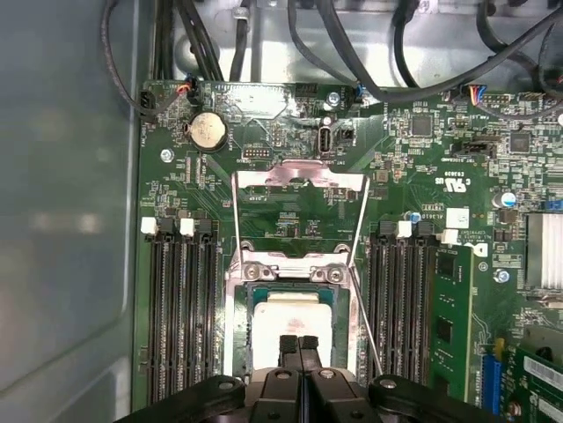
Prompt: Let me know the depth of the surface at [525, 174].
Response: ~20.1 centimeters.

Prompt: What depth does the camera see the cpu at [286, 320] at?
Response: ~19.1 centimeters.

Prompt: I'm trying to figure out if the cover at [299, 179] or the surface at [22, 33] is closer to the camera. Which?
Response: The surface at [22, 33].

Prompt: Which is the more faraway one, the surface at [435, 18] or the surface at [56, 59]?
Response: The surface at [435, 18].

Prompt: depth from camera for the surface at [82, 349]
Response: ~15.2 centimeters.

